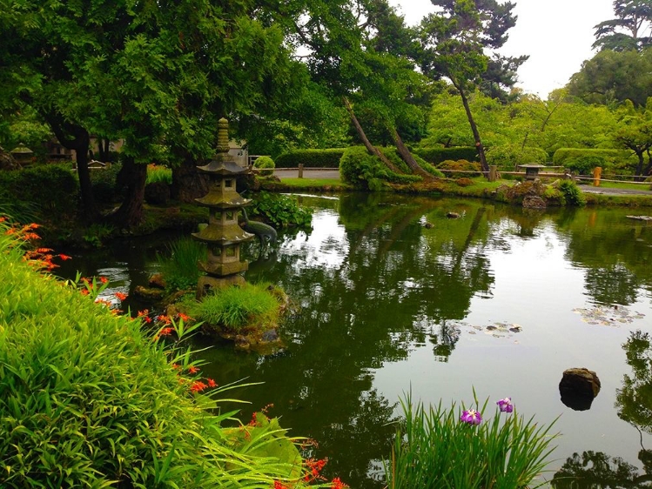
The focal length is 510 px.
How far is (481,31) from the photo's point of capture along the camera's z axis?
44979mm

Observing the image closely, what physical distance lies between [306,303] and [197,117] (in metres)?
4.59

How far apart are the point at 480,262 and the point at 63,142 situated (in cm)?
1085

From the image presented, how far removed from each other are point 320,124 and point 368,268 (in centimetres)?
456

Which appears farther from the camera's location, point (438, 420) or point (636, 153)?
point (636, 153)

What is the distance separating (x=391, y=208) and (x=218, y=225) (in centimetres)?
1514

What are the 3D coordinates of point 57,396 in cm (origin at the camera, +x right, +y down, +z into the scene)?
(-124, 70, 233)

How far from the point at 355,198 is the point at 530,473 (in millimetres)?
22024

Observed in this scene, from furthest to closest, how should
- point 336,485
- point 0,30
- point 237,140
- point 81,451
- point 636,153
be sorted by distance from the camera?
point 636,153, point 237,140, point 0,30, point 336,485, point 81,451

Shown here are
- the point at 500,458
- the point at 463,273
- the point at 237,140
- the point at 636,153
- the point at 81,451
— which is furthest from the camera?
the point at 636,153

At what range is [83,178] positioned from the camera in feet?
42.9

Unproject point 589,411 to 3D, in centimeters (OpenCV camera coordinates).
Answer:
(316, 201, 609)

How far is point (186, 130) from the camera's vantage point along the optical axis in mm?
9927

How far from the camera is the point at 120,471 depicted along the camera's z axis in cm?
231

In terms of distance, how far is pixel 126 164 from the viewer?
14.1 meters

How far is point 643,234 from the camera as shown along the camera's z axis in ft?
57.9

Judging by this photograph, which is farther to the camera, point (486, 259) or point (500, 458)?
point (486, 259)

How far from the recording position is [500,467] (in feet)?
10.8

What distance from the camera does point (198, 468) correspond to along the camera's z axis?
96.5 inches

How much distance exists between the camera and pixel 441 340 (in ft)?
26.1

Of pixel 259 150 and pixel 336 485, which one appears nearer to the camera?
pixel 336 485

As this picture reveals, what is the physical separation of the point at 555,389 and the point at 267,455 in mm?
4636

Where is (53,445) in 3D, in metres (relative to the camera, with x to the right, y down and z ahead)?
(-1.18, 0.87, 2.21)
